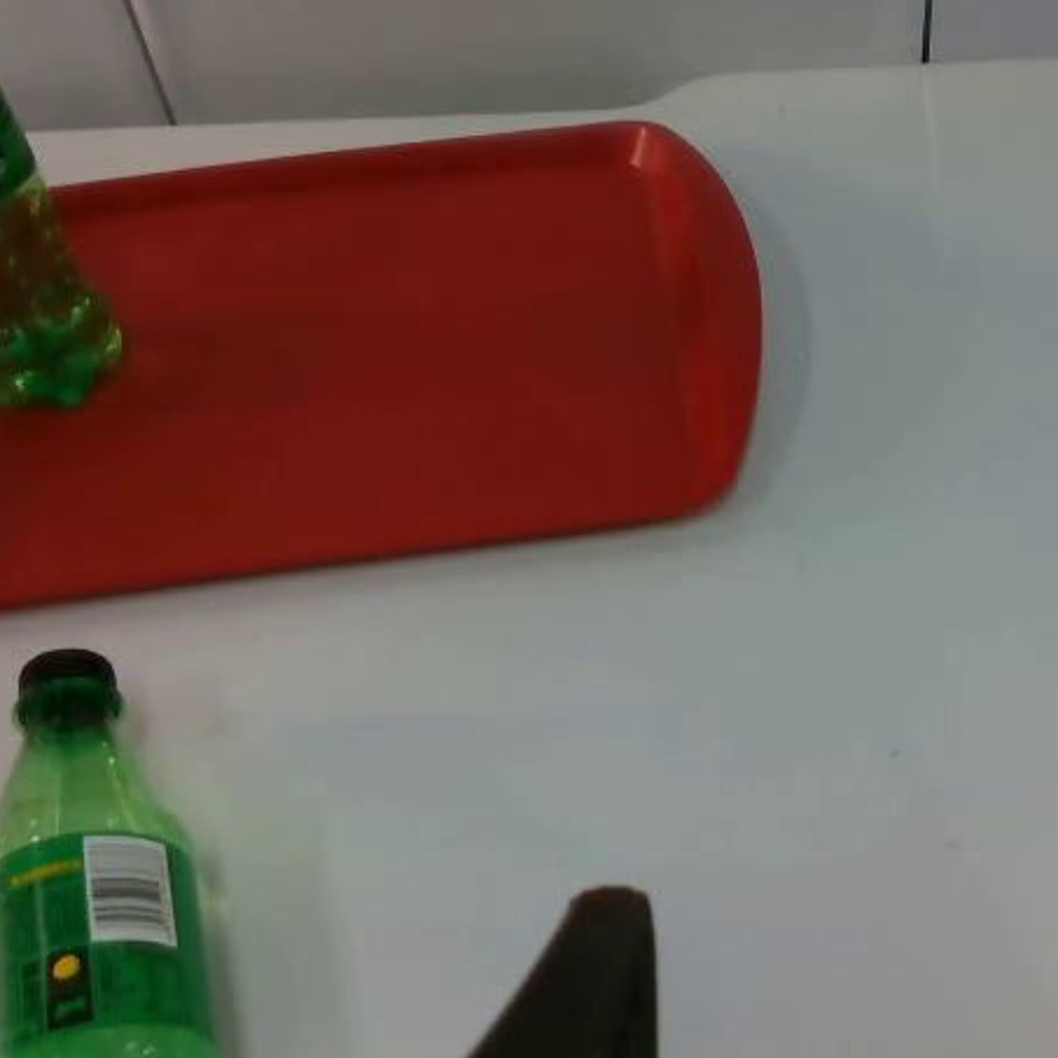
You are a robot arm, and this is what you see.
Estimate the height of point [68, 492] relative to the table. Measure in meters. around 0.000 metres
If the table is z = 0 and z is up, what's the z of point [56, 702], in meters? around 0.041 metres
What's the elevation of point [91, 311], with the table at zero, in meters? around 0.032 metres
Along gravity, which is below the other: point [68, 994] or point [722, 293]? point [722, 293]
